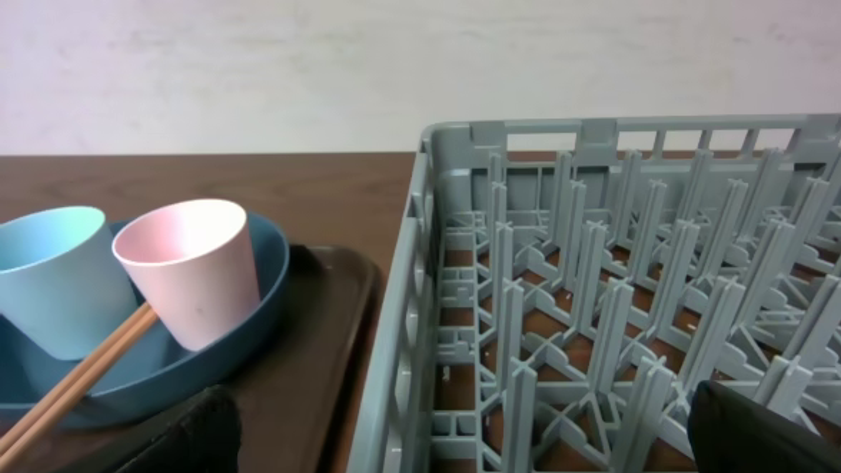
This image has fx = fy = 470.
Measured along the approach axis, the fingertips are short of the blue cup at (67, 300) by 0.167 m.
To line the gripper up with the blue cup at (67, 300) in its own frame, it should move 0.234 m left and 0.069 m down.
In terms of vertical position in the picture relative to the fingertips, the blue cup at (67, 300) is further up.
